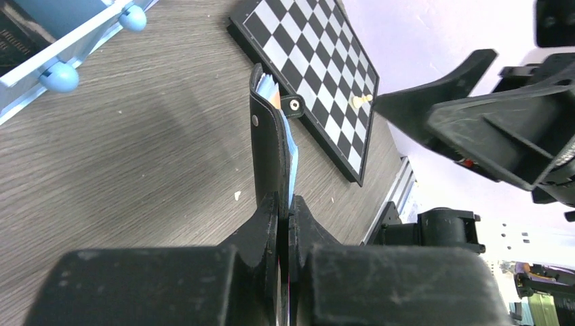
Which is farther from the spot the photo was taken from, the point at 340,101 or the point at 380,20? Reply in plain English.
Given the point at 340,101 and the point at 380,20, the farther one from the lens is the point at 380,20.
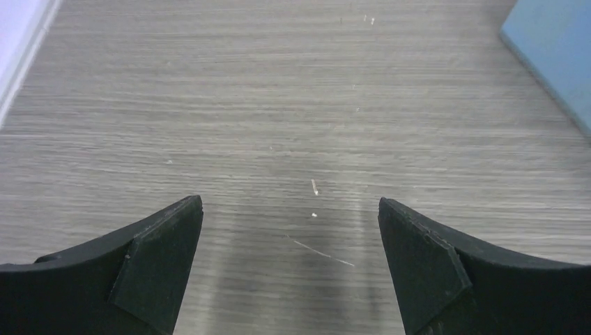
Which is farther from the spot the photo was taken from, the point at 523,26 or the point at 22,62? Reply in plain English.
Given the point at 523,26 and the point at 22,62, the farther one from the lens is the point at 22,62.
